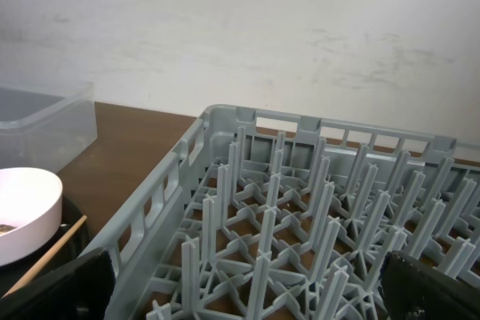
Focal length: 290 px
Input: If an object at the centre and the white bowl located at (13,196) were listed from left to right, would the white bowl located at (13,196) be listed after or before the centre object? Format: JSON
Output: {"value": "before"}
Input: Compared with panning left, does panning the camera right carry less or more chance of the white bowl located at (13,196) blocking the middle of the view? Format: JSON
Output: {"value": "less"}
